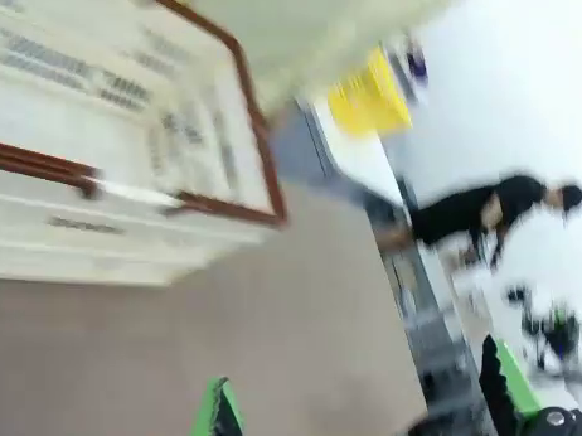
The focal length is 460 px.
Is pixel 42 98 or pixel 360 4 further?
pixel 360 4

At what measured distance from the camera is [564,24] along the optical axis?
3.509 meters

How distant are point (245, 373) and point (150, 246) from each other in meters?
0.285

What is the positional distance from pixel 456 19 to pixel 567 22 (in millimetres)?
1144

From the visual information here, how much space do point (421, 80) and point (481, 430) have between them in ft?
10.954

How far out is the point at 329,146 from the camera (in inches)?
53.83

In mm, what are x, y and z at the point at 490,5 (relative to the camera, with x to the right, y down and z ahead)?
(1964, -2169, 3948)

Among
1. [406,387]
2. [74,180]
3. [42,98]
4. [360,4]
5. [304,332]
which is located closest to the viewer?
[74,180]

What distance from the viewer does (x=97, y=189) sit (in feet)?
0.962

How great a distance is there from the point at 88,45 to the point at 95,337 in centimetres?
32.6

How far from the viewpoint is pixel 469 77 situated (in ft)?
13.349

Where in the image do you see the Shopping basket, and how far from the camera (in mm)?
(76, 166), 275 mm

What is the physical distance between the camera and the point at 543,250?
3534 millimetres

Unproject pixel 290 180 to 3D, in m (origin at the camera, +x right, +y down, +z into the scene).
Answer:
(-0.002, -0.080, 0.982)

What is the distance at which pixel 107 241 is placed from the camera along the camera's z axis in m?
0.386

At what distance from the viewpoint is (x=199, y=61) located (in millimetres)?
558

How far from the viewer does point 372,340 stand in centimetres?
100.0

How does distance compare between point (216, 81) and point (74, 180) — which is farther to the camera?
point (216, 81)
